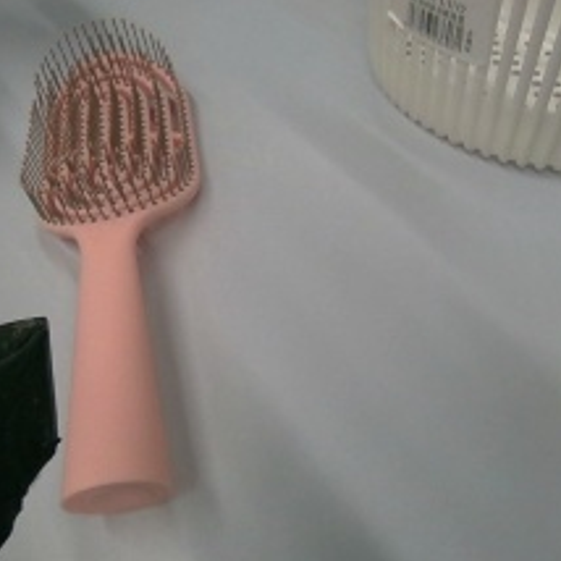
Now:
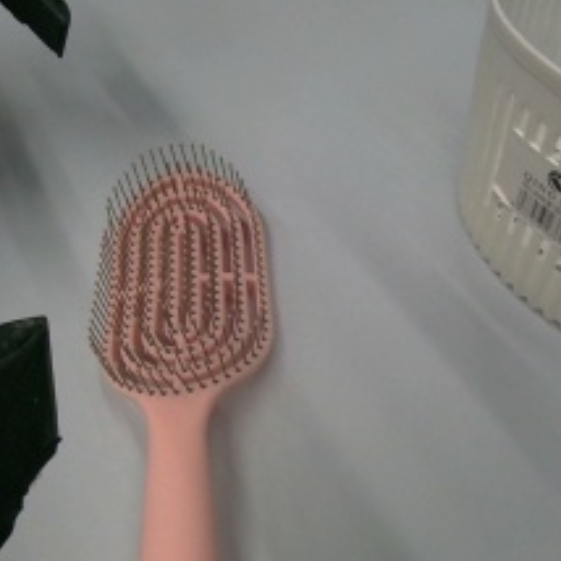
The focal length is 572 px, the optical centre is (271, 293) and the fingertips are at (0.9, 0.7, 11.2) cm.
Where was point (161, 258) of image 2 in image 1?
[90, 124]
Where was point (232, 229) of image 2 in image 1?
[157, 97]
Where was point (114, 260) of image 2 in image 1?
[45, 129]
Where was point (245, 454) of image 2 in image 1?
[176, 279]
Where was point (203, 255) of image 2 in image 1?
[129, 120]
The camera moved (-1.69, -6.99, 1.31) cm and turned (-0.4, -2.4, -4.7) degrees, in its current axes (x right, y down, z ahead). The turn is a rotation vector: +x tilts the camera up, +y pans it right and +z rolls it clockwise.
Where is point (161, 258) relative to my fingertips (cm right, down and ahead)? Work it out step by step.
Match in image 1: (90, 124)
Lens distortion: small
With the camera's turn undone = (90, 124) rotated by (0.4, 2.4, 4.7) degrees = (130, 108)
Disparity in y = 108 - 258 = -150 px
Pixels from centre = 108 - 293 = -185 px
Depth = (focal length * move down - pixels from centre * move ahead) / disparity = (572 * (-6.99) - (-185) * 1.31) / (-150) = (-3998.28 - (-242.35)) / (-150) = -3755.93 / (-150) = 25.0 cm
Right of the camera = (x - centre x) * depth / focal length = (161 - 271) * 25.0 / 572 = -4.8 cm
Down from the camera = (y - centre y) * depth / focal length = (258 - 293) * 25.0 / 572 = -1.5 cm
Offset = (right, down, depth) - fingertips = (-4.8, -1.5, 25.0) - (0.9, 0.7, 11.2) = (-5.7, -2.2, 13.8) cm
Would closing now pinch that exact spot? no
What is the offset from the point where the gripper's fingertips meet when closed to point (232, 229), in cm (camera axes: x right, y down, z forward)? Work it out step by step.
Match in image 1: (157, 97)
Lens distortion: small
With the camera's turn undone = (157, 97) rotated by (0.4, 2.4, 4.7) degrees = (198, 86)
Disparity in y = 86 - 229 = -143 px
Pixels from centre = 86 - 293 = -207 px
Depth = (focal length * move down - pixels from centre * move ahead) / disparity = (572 * (-6.99) - (-207) * 1.31) / (-143) = (-3998.28 - (-271.17)) / (-143) = -3727.11 / (-143) = 26.1 cm
Right of the camera = (x - centre x) * depth / focal length = (232 - 271) * 26.1 / 572 = -1.8 cm
Down from the camera = (y - centre y) * depth / focal length = (229 - 293) * 26.1 / 572 = -2.9 cm
Offset = (right, down, depth) - fingertips = (-1.8, -2.9, 26.1) - (0.9, 0.7, 11.2) = (-2.7, -3.6, 14.9) cm
Would closing now pinch that exact spot? no
